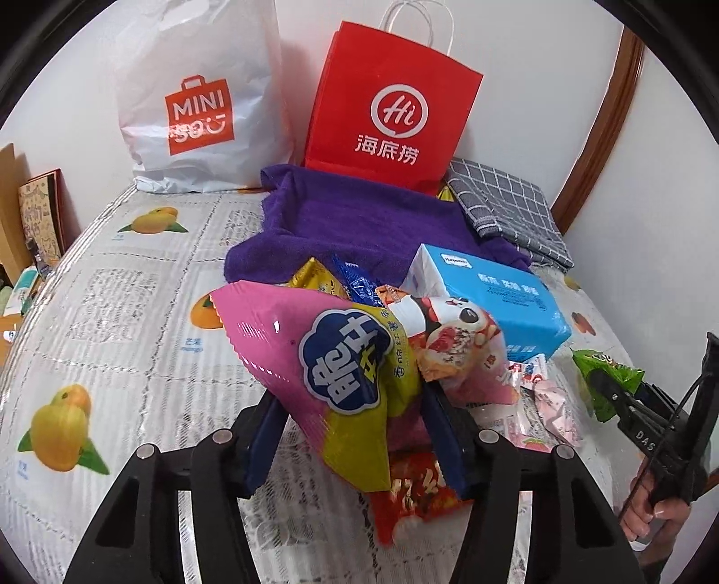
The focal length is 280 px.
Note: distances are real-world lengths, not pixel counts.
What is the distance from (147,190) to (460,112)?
473 mm

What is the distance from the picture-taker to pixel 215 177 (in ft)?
1.02

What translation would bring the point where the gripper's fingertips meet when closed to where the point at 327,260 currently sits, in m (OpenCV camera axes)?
(-0.021, -0.075, 0.083)

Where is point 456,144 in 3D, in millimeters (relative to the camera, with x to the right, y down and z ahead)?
(161, -265, 358)

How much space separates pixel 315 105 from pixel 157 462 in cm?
41.3

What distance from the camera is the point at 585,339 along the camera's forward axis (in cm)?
31.4

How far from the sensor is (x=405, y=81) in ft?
0.90

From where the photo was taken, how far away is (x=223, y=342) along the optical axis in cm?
17.1

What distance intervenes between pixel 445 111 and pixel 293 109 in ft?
0.81

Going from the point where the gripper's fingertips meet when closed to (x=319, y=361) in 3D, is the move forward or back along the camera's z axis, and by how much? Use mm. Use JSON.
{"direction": "back", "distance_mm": 38}

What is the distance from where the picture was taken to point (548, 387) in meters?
0.20

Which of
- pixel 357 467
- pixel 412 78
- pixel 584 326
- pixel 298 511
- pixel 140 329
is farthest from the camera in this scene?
pixel 584 326

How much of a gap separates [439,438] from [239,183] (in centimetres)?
38.1

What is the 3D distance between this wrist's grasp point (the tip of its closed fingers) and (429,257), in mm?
125

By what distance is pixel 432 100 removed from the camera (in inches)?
11.74

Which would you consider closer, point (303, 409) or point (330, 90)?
point (303, 409)

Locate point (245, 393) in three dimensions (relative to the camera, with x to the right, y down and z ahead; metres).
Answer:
(-0.065, 0.049, 0.151)

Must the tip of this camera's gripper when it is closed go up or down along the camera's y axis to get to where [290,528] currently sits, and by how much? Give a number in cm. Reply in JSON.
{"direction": "down", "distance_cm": 7.1}

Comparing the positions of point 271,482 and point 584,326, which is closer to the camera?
point 271,482

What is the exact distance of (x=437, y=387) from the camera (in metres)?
0.10

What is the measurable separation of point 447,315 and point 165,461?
11.7 centimetres

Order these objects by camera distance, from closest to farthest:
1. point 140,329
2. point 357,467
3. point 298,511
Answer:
1. point 357,467
2. point 298,511
3. point 140,329

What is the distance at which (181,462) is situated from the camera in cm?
6.3

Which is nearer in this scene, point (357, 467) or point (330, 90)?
point (357, 467)

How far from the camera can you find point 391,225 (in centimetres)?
35.3

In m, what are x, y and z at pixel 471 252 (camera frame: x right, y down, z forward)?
(0.172, -0.088, 0.375)

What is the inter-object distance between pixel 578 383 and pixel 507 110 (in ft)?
1.75
